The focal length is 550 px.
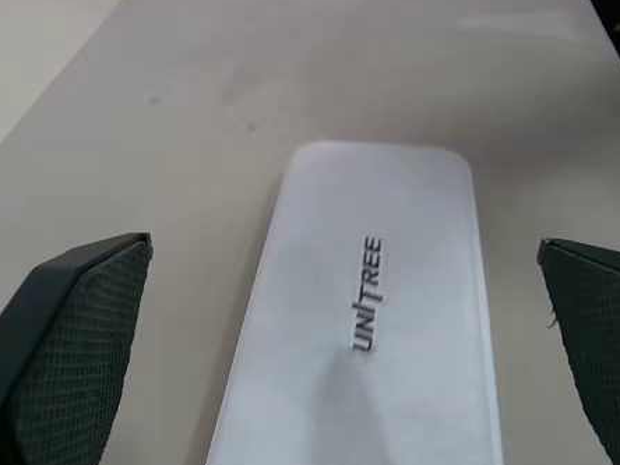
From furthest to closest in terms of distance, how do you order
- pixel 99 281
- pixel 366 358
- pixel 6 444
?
1. pixel 366 358
2. pixel 99 281
3. pixel 6 444

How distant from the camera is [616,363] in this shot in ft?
0.258

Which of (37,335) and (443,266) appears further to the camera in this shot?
(443,266)

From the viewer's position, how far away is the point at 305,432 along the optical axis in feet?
0.558

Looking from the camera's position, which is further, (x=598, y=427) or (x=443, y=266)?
(x=443, y=266)

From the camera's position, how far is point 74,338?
0.070 m

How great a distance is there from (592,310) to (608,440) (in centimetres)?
1.9

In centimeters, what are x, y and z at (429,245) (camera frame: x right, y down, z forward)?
(4.8, 0.5, 22.4)

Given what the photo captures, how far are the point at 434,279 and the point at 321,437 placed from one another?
75mm

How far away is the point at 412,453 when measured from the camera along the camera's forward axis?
0.539ft

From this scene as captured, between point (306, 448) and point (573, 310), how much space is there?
102 mm

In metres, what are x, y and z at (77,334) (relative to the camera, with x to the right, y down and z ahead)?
(-0.030, 0.013, 0.071)

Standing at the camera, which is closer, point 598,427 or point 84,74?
point 598,427

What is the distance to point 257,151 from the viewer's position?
29.5cm

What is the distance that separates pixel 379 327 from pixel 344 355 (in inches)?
0.66

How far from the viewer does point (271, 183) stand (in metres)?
0.273

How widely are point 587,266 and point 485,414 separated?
3.93 inches

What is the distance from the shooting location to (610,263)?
3.27 inches

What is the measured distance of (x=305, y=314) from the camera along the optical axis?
0.658ft

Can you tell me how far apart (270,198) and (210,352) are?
0.087 meters

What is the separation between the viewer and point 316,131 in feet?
1.005

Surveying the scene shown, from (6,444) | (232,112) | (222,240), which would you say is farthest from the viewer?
(232,112)

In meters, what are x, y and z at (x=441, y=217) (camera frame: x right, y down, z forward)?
(0.057, -0.007, 0.237)
